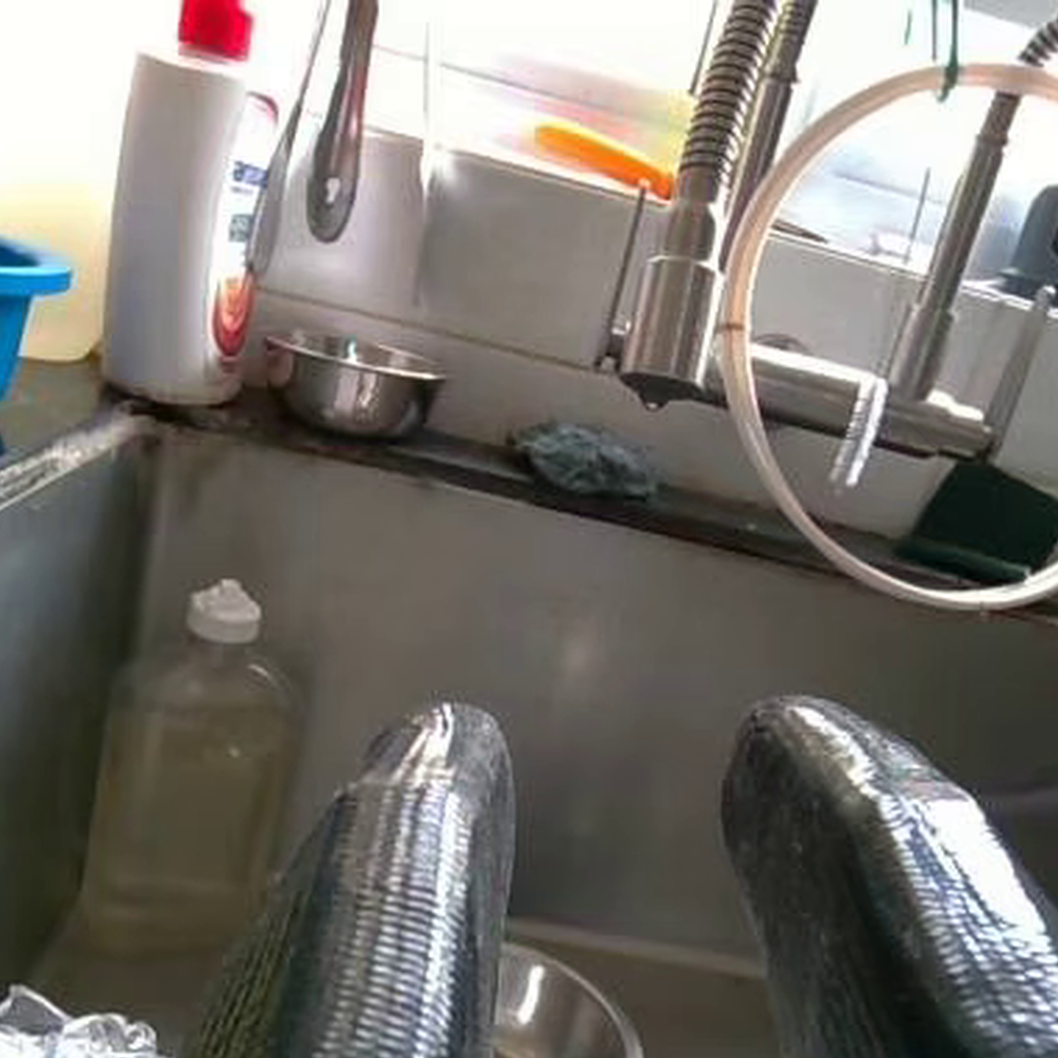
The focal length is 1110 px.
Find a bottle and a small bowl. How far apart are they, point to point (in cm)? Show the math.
Bottle: at (204, 722), depth ≈ 47.1 cm
Small bowl: at (352, 388), depth ≈ 48.8 cm
Gap in the image plane ≈ 15.8 cm
Depth gap = 48.8 - 47.1 = 1.7 cm
Total distance = √(gap in the image plane² + depth gap²) = √(15.8² + 1.7²) = 15.9 cm
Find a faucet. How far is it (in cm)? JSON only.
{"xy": [661, 349], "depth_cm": 29.2}
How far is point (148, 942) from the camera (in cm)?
48.7
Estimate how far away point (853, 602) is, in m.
0.523
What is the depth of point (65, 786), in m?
0.446
